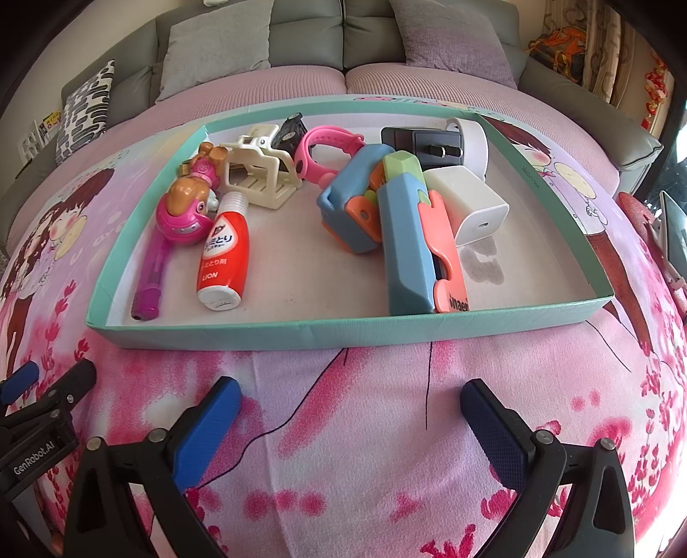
Compare the depth of point (x=385, y=334) and point (x=467, y=101). Which is farther? point (x=467, y=101)
Let me know the depth of point (x=359, y=244). I need it in centimeters. 13
I'd like to know how much farther point (x=126, y=260) is than point (x=466, y=483) from where the camera is. I need it in centimeters. 4
Please compute the straight-line distance between point (x=354, y=89) and point (x=458, y=436). I need it in centimeters. 62
Is point (x=354, y=89) located more distant from the camera compared to point (x=458, y=436)? Reply YES or NO. YES
